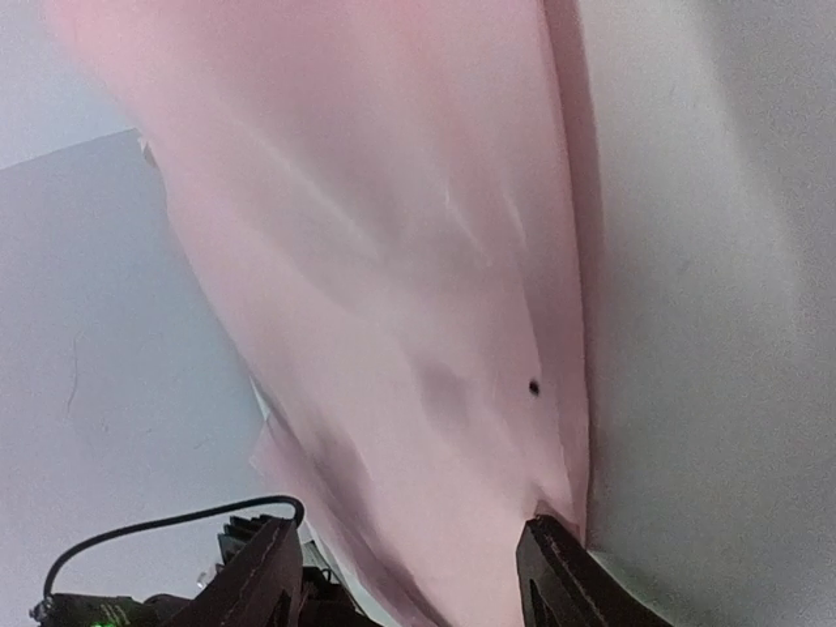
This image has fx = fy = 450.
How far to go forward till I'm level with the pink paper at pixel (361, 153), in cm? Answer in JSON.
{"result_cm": 6.2}
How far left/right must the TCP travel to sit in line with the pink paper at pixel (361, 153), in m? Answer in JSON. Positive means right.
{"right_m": -0.015}
